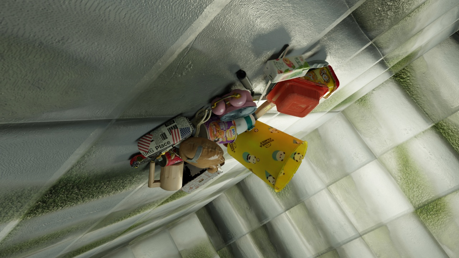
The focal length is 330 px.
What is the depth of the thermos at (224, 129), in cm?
120.8
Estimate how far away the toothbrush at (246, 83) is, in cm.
96.9
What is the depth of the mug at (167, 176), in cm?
118.4
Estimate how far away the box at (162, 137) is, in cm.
91.4
